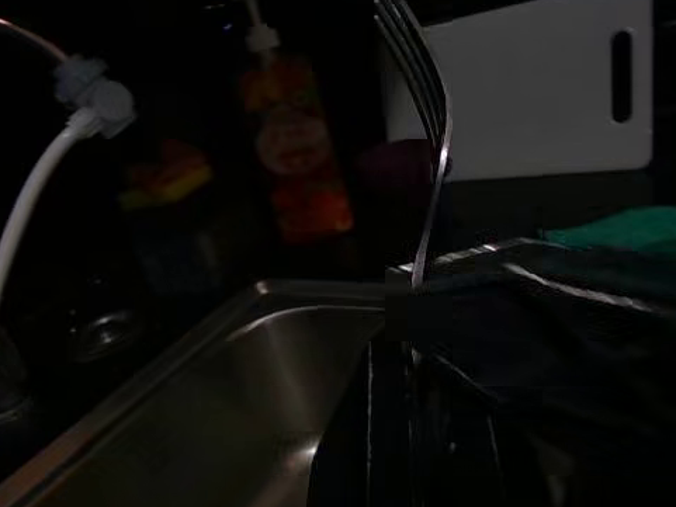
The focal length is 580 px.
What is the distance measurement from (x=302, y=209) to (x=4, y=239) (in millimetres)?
305

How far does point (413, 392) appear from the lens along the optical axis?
80 mm

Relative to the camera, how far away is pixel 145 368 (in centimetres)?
49.2

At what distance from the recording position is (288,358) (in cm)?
56.9

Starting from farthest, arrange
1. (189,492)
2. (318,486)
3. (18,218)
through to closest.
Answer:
(189,492) > (18,218) > (318,486)

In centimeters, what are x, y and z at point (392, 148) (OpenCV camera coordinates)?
(6.5, -12.4, 67.7)

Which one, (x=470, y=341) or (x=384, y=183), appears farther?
(x=384, y=183)

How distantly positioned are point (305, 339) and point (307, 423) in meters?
0.090

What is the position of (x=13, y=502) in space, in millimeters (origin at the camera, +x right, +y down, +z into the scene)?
(-220, 169, 392)

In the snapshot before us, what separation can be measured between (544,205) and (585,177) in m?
0.076

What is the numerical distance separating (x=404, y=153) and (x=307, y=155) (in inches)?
5.06

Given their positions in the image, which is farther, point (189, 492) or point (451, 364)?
point (189, 492)

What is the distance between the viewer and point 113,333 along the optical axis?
529 millimetres

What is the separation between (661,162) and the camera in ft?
1.926

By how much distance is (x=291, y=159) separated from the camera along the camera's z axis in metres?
0.592

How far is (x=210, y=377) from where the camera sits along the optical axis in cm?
52.2

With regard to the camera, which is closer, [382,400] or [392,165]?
[382,400]

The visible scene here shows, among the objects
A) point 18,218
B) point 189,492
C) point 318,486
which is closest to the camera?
point 318,486

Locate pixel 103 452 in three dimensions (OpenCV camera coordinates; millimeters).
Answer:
(-179, 152, 440)

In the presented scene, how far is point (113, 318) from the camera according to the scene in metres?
0.548

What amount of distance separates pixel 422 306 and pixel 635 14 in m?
0.612

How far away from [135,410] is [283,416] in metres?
0.155

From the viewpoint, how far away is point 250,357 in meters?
0.556
